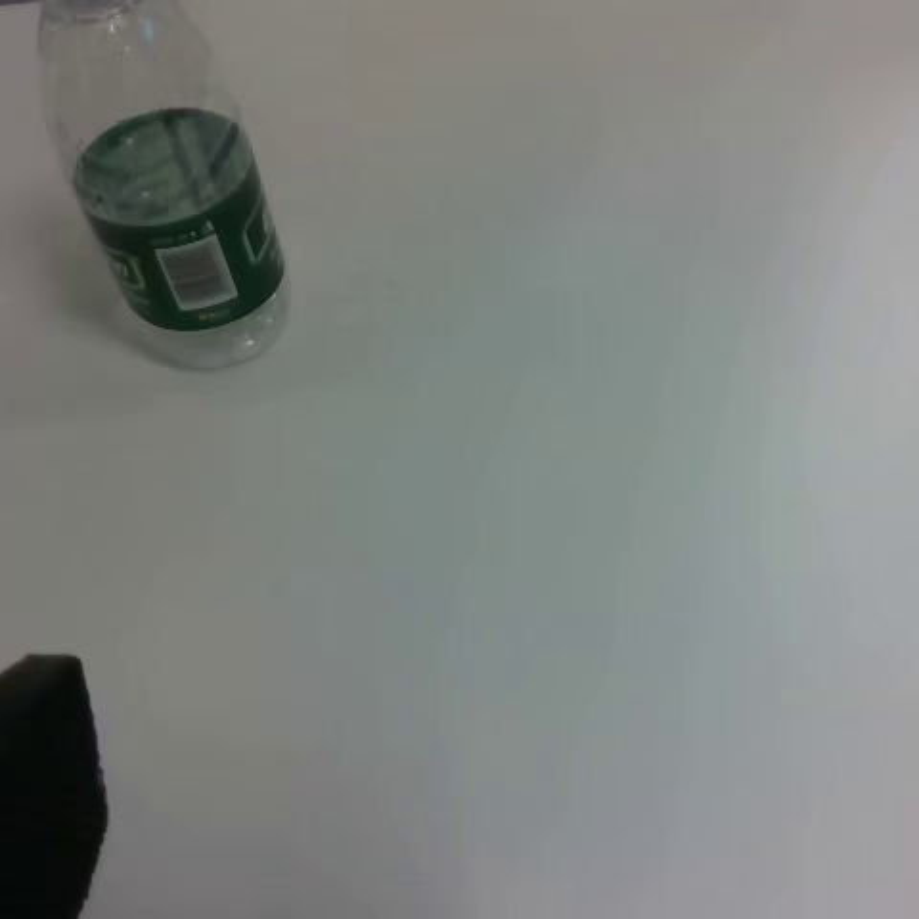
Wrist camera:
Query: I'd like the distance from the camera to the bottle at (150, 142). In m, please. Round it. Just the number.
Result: 0.36
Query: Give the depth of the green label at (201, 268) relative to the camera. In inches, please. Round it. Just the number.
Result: 15
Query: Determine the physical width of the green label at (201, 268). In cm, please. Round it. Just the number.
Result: 6
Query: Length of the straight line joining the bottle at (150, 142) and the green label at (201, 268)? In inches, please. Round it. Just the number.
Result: 2
